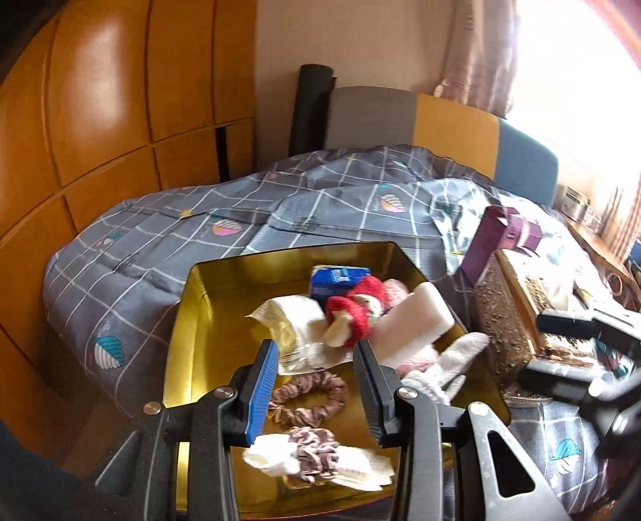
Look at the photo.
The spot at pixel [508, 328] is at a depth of 7 in.
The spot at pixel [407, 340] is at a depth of 7 in.
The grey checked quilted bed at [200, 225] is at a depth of 18 in.
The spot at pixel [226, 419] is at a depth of 3 in.
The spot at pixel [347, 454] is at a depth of 6 in.
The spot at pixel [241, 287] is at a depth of 13 in.
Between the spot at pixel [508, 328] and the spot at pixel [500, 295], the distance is 2 in.
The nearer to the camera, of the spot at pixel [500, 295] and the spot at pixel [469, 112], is the spot at pixel [500, 295].
